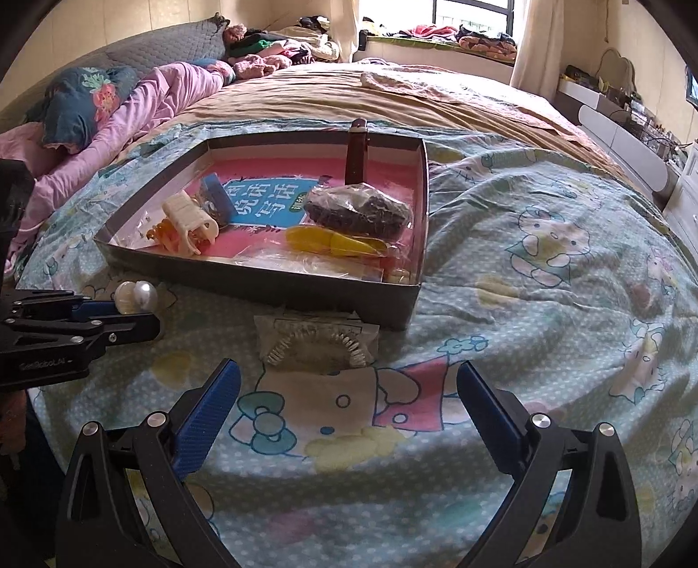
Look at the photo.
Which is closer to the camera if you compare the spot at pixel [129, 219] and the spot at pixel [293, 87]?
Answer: the spot at pixel [129, 219]
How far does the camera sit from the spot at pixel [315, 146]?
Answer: 30.4 centimeters
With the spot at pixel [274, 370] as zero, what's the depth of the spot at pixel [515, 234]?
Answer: 6.3 centimeters
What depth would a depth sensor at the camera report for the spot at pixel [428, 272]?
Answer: 19.2 centimeters
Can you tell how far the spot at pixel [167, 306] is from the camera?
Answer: 17.5 centimeters
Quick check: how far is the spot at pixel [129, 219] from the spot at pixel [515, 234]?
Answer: 39.4 centimeters
